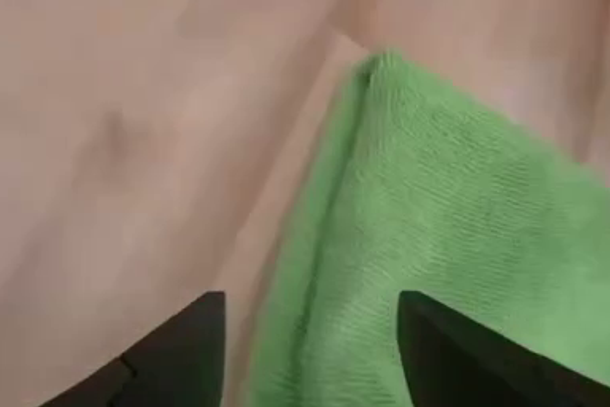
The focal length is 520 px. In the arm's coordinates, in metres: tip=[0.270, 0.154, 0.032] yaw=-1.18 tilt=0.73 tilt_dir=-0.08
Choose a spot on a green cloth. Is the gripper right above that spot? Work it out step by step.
Green cloth: pixel (450, 210)
Going straight down, the gripper lands at: (244, 326)
Error right in the picture ≈ 0.082 m
Error up in the picture ≈ 0.046 m
Picture right, in the arm's axes = (cos(yaw), sin(yaw)) = (cos(-1.18), sin(-1.18)) = (0.381, -0.925)
Picture up, in the arm's axes = (-sin(yaw), cos(yaw)) = (0.925, 0.381)
Move = error right · picture right + error up · picture up = 0.082 · (0.381, -0.925) + 0.046 · (0.925, 0.381) = (0.074, -0.058) m
New position = tip + move = (0.270, 0.154) + (0.074, -0.058) = (0.344, 0.096) m
Length of the move = √(0.074² + (-0.058)²) = 0.094 m
Lined up (within 0.02 m)? 0.094 ≥ 0.02, so no
